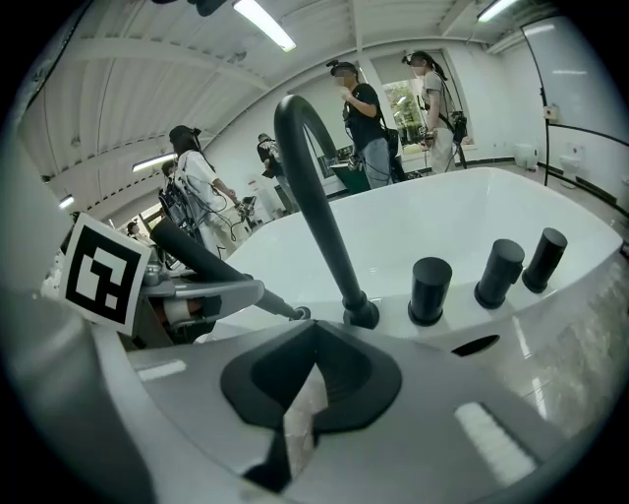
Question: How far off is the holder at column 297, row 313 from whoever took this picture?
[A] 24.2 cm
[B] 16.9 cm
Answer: A

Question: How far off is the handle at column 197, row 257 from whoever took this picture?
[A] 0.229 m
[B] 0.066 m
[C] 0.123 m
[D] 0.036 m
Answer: C

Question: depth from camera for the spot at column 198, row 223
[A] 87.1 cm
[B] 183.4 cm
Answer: A

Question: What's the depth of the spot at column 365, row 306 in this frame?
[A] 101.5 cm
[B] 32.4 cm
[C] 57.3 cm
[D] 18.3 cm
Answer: D

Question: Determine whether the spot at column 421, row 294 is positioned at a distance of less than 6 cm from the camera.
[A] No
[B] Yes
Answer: A

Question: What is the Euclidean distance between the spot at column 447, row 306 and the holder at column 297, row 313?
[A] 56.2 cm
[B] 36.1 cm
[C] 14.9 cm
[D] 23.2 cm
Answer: D

